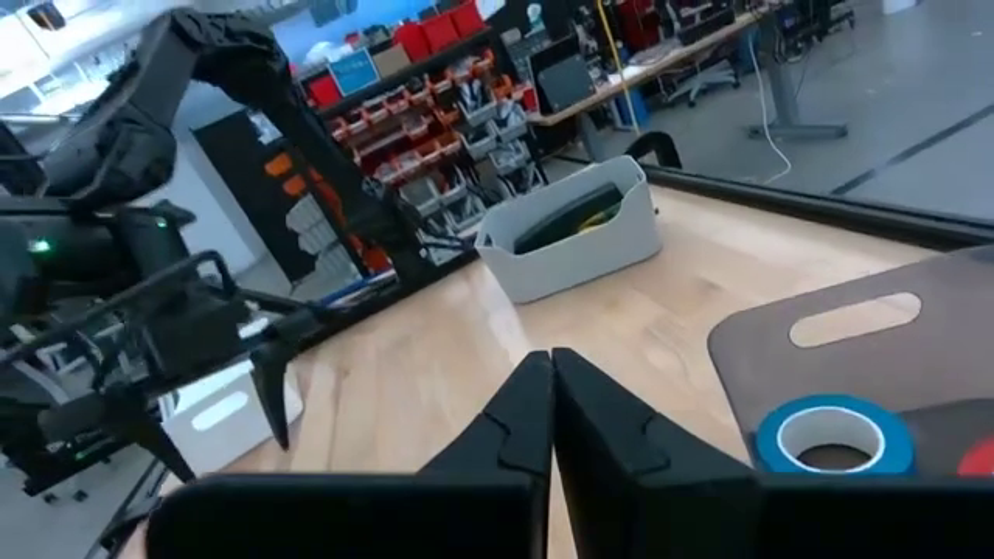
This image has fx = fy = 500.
Could you estimate how far the grey bin at (533, 274) is from the camera? (in inches)

21.2 inches.

What does the grey bin at (533, 274) measure across? (in inches)

7.2 inches.

Give the depth of the blue tape roll at (830, 418) relative to the camera. (in inches)

9.5 inches.

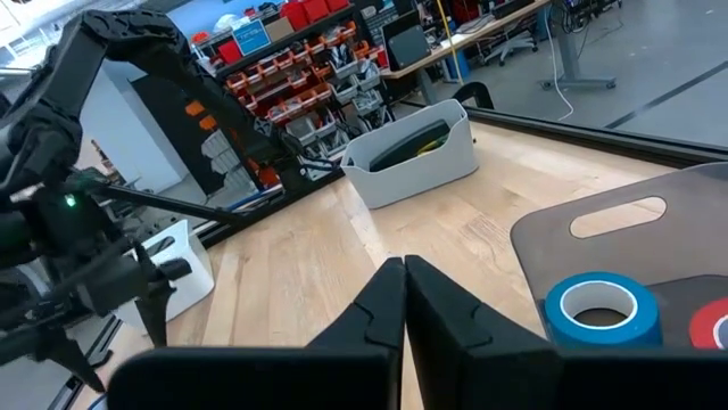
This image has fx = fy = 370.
Could you estimate how far the red tape roll at (709, 322) is from the camera? (in inches)

7.7 inches.

Give the depth of the grey bin at (388, 186) relative to the camera. (in inches)

21.1 inches.

